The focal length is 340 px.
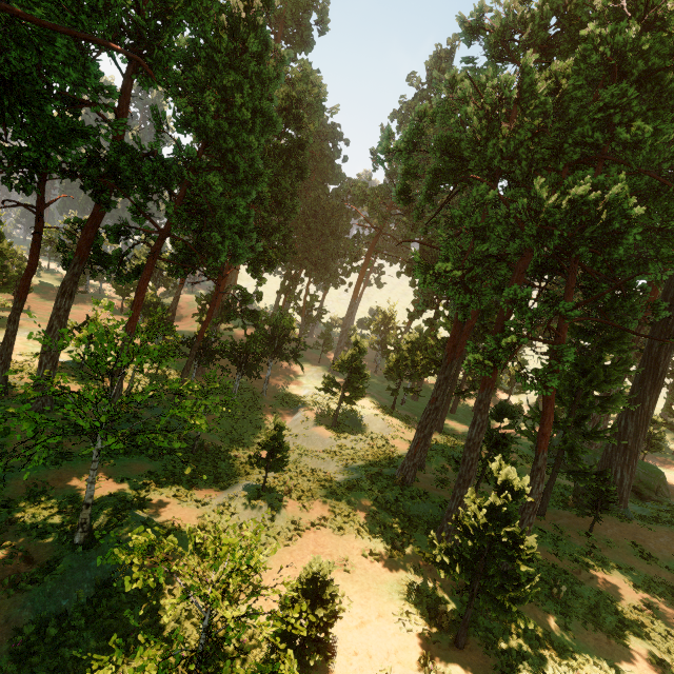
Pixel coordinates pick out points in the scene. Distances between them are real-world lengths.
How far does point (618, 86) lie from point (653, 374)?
17518mm

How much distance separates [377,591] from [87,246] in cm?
2269

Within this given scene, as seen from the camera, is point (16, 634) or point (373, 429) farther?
point (373, 429)

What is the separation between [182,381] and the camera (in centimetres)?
2922

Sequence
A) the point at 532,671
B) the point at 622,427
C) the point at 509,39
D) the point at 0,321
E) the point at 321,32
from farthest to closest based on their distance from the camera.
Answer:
the point at 321,32 → the point at 0,321 → the point at 622,427 → the point at 509,39 → the point at 532,671

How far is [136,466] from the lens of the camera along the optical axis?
1700cm

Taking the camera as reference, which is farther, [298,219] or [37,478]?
[298,219]

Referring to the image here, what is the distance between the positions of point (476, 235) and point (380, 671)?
16.3m

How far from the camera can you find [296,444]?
89.1ft

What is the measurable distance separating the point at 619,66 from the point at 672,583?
23142 millimetres

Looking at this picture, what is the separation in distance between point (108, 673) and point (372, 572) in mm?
9551

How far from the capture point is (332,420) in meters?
32.8

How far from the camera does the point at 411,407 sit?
140ft

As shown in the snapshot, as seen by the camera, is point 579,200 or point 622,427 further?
point 622,427

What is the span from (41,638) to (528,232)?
1932cm

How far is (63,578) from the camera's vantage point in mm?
9875

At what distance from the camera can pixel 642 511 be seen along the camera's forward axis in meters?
24.3

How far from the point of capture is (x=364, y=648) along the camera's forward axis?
10.5m

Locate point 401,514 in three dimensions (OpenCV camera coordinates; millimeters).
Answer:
(3276, 8976, 17047)

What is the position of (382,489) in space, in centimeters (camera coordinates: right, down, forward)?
(247, 822, 1820)

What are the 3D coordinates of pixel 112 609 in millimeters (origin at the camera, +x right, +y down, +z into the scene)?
(-6588, 7977, 9875)

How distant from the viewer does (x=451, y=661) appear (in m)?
10.4

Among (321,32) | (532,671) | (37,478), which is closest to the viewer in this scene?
(532,671)
